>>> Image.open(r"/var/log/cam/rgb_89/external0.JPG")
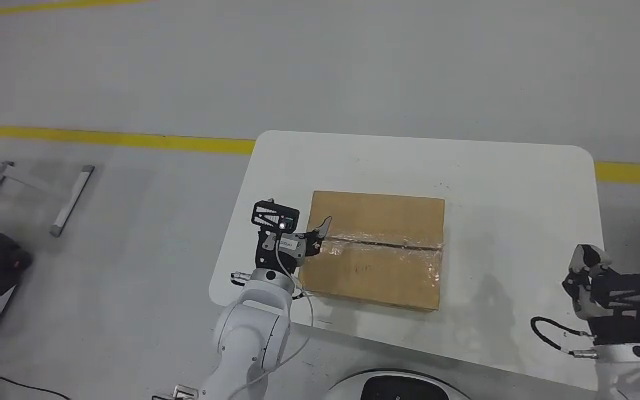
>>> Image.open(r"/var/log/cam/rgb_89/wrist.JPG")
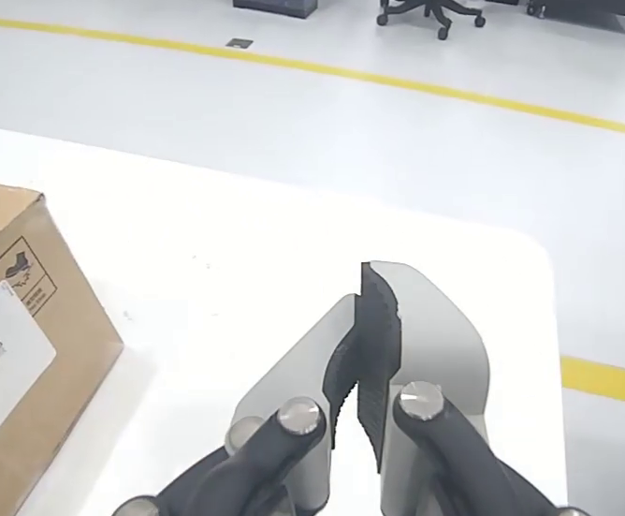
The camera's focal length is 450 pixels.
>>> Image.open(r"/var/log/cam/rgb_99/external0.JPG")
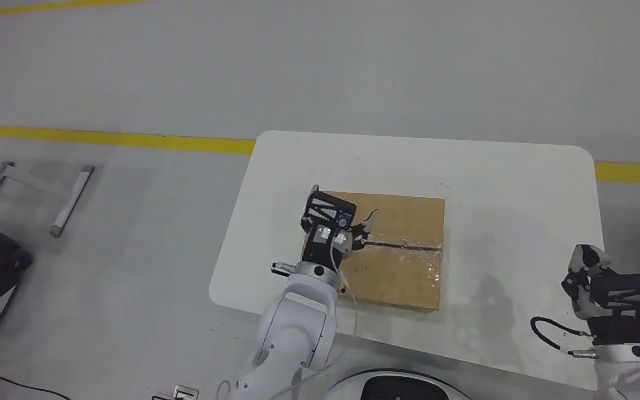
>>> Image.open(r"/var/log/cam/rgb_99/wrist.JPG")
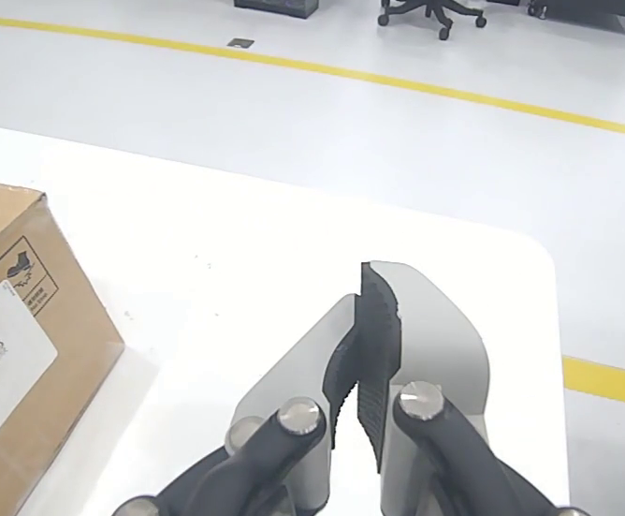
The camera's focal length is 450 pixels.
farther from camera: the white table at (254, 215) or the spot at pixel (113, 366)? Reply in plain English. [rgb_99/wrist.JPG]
The more distant is the white table at (254, 215).

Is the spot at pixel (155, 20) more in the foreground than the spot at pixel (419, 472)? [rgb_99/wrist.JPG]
no

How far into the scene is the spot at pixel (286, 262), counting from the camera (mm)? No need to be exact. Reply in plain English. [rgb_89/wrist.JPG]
Close to 492 millimetres.

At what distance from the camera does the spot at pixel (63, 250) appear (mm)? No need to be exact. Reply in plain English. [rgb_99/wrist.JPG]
I'd estimate 332 millimetres.

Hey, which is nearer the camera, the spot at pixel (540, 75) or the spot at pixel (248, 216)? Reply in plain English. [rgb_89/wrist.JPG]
Closer: the spot at pixel (248, 216)

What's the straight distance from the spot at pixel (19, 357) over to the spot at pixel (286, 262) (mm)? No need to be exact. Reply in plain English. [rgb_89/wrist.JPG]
approx 253 millimetres

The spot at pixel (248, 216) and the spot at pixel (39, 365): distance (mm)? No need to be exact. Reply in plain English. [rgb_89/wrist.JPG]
roughly 275 millimetres

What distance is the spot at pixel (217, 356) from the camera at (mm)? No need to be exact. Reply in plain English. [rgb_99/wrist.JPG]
Roughly 412 millimetres from the viewpoint.

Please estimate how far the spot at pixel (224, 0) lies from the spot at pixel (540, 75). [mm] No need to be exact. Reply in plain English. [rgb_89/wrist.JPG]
Just about 1917 millimetres.

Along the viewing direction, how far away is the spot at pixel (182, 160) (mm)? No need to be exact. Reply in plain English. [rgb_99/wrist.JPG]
Depth: 1726 millimetres.

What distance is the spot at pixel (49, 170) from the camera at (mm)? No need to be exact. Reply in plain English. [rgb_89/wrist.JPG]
Its depth is about 610 millimetres.

